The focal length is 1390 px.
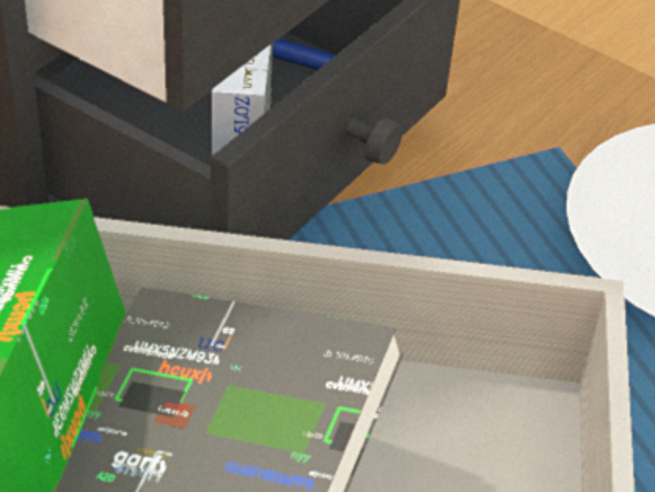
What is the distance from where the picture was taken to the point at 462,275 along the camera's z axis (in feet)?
2.358

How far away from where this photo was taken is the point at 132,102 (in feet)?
2.929

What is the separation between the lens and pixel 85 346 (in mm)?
646

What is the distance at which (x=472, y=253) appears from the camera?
0.838 metres

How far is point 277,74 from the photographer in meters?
0.922

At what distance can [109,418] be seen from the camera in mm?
659
